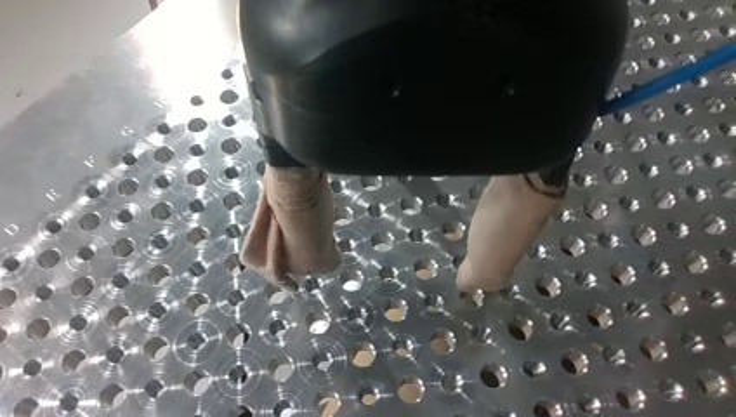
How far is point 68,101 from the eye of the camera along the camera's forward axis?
0.243 m

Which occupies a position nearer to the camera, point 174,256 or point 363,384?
point 363,384

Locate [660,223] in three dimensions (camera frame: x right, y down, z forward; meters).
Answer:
(0.112, -0.001, 0.207)

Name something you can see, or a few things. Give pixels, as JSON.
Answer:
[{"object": "cable", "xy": [674, 77]}]

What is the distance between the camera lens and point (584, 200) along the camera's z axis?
21.2 cm

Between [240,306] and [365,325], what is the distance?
0.152 ft

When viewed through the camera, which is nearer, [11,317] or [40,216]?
[11,317]

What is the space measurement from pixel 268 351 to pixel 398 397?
48 mm

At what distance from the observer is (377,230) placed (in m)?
0.208

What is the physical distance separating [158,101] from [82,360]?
118 mm

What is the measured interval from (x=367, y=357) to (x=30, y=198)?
153 mm

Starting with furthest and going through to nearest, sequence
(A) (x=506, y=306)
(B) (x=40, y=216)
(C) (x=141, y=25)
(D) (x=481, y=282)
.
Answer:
1. (C) (x=141, y=25)
2. (B) (x=40, y=216)
3. (A) (x=506, y=306)
4. (D) (x=481, y=282)

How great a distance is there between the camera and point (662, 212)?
20.9 centimetres

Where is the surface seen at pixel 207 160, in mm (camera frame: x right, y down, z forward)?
(-71, -27, 225)

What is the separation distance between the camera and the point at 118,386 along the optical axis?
0.180 metres

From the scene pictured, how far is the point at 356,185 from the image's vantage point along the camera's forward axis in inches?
8.58

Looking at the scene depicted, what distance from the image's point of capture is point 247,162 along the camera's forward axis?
22.5 centimetres

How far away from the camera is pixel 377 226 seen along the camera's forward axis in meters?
0.208
